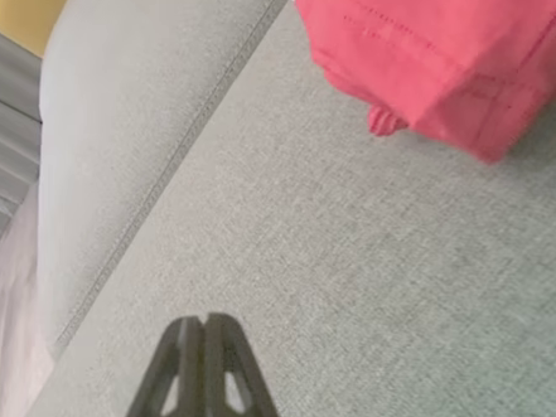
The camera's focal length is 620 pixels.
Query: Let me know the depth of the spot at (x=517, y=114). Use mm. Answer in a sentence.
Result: The spot at (x=517, y=114) sits about 151 millimeters away.
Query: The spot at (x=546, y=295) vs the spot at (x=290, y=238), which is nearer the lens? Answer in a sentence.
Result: That would be the spot at (x=546, y=295).
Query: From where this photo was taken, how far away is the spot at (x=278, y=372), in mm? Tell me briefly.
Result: Looks like 210 millimeters.
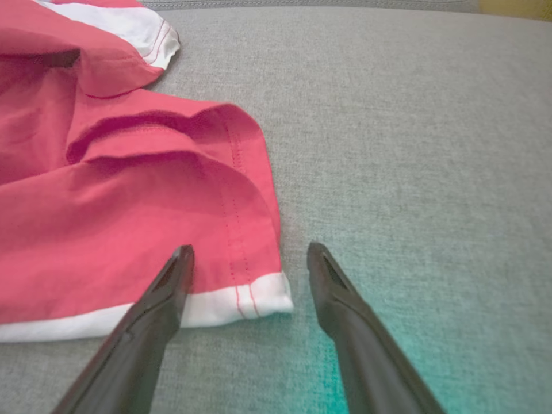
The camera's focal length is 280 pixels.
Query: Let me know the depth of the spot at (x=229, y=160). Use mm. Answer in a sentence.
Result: The spot at (x=229, y=160) sits about 131 millimeters away.
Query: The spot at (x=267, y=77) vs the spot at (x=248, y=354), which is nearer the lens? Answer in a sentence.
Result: That would be the spot at (x=248, y=354).
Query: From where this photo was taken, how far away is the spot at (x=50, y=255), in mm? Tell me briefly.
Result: Looks like 100 millimeters.
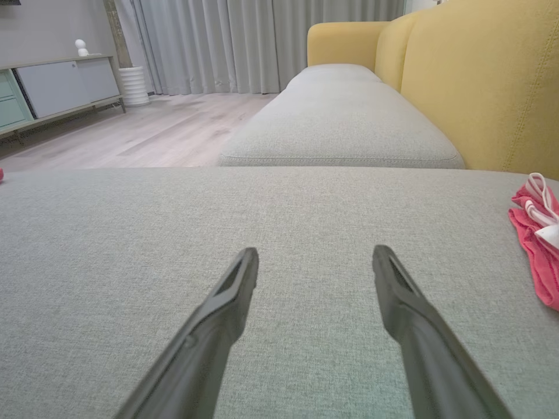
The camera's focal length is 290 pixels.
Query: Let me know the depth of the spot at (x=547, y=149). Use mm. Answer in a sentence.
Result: The spot at (x=547, y=149) sits about 462 millimeters away.
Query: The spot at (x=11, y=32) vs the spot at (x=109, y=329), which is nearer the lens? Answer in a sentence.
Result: That would be the spot at (x=109, y=329).
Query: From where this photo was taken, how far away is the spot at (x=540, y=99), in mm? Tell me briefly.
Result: Looks like 440 millimeters.
